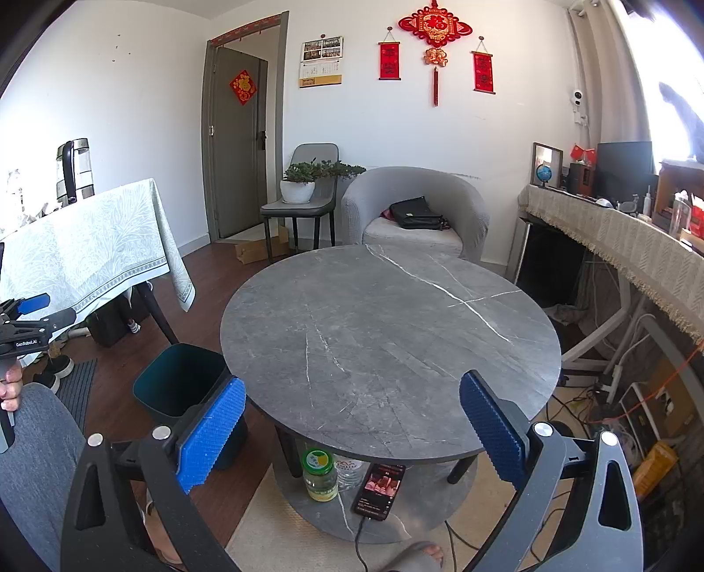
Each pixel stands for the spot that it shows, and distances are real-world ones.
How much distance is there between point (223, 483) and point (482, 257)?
6.273 feet

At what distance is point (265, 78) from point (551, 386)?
3445 millimetres

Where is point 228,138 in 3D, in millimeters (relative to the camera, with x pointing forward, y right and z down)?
(2126, -1208, -1552)

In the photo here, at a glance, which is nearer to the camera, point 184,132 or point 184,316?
point 184,316

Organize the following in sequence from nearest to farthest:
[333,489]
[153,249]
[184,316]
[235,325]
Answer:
[235,325] → [333,489] → [153,249] → [184,316]

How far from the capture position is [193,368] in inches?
25.88

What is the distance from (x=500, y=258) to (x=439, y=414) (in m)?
1.818

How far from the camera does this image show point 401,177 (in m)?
1.546

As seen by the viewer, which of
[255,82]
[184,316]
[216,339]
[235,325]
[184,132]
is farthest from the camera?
[255,82]

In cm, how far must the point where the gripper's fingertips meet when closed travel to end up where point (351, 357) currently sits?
14.9

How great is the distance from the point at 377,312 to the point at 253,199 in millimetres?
2853

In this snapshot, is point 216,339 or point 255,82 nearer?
point 216,339

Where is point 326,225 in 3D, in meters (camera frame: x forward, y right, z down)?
(1.961, -0.184, -0.530)

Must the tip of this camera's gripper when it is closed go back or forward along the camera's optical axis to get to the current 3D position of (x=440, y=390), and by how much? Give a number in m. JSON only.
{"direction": "forward", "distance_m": 0.104}

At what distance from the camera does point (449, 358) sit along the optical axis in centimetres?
27.3

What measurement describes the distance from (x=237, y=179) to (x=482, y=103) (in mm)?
2336

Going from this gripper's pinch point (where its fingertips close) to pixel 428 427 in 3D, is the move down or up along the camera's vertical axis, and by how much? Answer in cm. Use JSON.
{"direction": "down", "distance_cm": 7.1}

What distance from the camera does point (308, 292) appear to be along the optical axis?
1.305 feet

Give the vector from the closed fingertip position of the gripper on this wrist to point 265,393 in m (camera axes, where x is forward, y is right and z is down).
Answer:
(0.097, -0.080, 0.052)

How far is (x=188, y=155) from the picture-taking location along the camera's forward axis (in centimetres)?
180.1

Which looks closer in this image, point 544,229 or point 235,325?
point 235,325

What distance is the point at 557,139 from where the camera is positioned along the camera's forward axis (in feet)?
3.849

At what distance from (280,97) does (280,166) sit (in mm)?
568

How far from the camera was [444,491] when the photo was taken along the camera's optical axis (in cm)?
44.3

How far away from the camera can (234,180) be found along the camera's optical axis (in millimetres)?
2388

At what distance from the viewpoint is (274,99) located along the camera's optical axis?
2.352 meters

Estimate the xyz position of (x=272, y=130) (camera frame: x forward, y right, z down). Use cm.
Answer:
(256.3, -89.8, -189.4)
